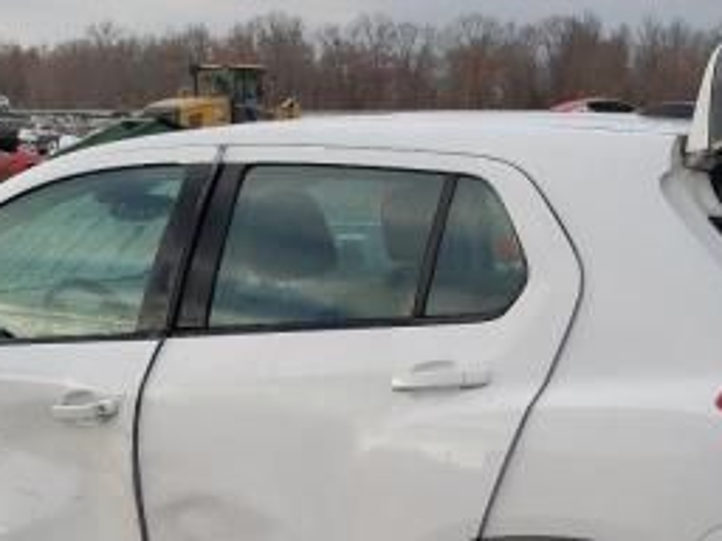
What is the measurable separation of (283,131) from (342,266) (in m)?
0.47

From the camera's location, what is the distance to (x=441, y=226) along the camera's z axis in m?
3.22

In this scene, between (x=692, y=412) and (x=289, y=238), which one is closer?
(x=692, y=412)

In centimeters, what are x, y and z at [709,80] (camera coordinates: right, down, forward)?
(77, -42, 316)

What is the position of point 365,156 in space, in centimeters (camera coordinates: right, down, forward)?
(1, -27, 343)

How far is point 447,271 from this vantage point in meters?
3.18

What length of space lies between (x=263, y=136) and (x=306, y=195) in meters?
0.25

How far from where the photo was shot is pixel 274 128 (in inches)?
145

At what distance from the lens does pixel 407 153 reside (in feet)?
11.0

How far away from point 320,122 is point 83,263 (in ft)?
2.43

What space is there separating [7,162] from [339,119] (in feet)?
54.9

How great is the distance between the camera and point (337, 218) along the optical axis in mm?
3418

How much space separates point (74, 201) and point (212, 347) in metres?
0.74

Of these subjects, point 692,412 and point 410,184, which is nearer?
point 692,412

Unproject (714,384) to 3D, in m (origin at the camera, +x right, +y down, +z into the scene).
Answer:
(0.70, 0.22, 2.77)

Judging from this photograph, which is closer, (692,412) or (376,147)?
(692,412)

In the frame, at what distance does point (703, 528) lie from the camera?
271 cm

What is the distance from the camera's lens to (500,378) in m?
2.97

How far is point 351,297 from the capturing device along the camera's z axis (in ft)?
10.9

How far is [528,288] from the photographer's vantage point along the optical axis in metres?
3.04

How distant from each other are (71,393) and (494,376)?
1157mm
